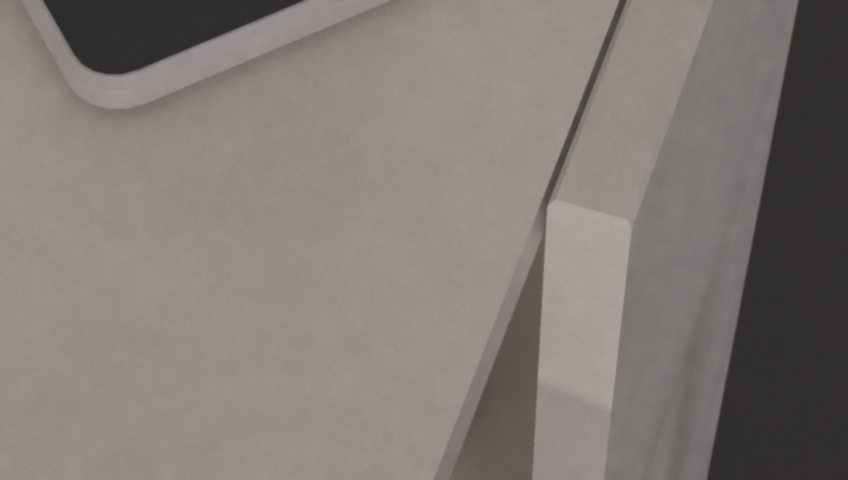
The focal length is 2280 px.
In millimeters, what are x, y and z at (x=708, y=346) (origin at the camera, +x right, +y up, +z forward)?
(78, -29, 623)

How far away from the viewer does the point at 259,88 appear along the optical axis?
37.8cm

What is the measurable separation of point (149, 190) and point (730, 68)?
5.50 inches

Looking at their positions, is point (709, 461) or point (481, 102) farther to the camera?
point (709, 461)

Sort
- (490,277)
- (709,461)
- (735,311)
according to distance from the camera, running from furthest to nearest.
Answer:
(709,461) > (735,311) > (490,277)

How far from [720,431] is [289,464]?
1.680 feet

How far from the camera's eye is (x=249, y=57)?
37.8 cm

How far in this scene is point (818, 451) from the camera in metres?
0.828

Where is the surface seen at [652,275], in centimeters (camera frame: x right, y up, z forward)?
(4.2, -0.6, 41.6)

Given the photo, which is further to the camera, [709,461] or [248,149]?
[709,461]

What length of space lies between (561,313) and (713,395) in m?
0.330

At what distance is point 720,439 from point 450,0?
1.541 ft

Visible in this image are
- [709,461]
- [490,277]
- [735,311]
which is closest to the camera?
[490,277]

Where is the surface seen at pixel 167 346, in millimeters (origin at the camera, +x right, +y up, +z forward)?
(-39, -16, 350)

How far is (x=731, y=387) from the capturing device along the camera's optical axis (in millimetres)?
843

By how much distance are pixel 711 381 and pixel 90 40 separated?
34.6cm

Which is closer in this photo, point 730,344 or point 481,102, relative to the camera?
point 481,102

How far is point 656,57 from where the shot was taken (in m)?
0.380

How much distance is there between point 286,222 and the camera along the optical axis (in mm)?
363

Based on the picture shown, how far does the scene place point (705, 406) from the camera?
68.6 cm

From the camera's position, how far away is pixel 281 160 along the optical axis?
36.9 centimetres

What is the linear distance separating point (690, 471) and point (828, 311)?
0.587ft

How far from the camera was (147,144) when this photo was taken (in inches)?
14.63
